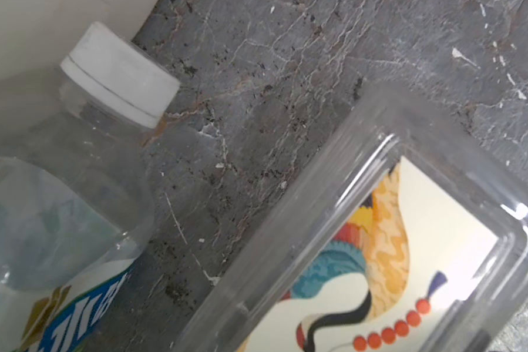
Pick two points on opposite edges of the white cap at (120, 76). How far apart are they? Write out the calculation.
Real size ≈ 1.7 cm
Endpoints: (102, 103), (139, 49)
Size in pixels = √((139 − 102)² + (103 − 49)²) = 65 px
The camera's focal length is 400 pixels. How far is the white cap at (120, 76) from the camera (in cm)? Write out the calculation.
Distance from the camera = focal length × real size ÷ size in pixels = 400 × 1.7 ÷ 65 = 10.5 cm
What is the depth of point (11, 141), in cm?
10.2
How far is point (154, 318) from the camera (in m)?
0.150
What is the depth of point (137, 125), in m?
0.114
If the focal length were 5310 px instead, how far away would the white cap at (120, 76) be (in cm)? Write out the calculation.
Distance from the camera = focal length × real size ÷ size in pixels = 5310 × 1.7 ÷ 65 = 138.9 cm
